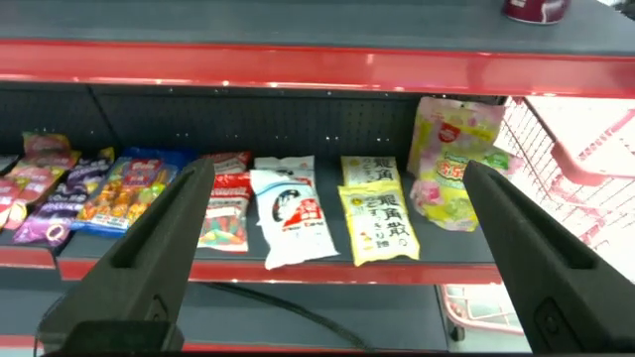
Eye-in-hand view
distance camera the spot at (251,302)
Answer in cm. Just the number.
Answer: 87.9
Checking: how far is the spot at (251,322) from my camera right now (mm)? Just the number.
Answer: 848
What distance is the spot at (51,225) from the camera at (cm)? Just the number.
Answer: 61.0
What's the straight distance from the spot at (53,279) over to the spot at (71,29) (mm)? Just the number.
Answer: 877
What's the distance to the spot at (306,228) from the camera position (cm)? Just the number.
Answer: 57.9
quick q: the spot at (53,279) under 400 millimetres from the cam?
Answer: No.
